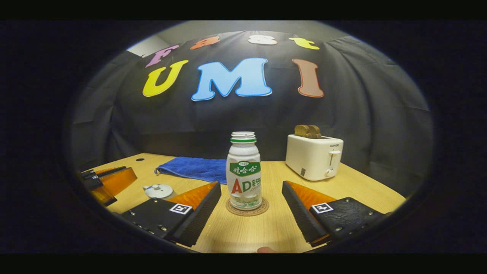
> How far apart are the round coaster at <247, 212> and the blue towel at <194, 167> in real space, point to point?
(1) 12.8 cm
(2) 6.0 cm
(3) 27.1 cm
3
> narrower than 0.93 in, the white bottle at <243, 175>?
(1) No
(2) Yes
1
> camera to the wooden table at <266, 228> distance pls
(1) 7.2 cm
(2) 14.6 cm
2
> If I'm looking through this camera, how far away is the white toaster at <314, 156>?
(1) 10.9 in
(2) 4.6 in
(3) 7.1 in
1
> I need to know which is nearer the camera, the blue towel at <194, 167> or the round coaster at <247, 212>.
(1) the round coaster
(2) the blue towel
1
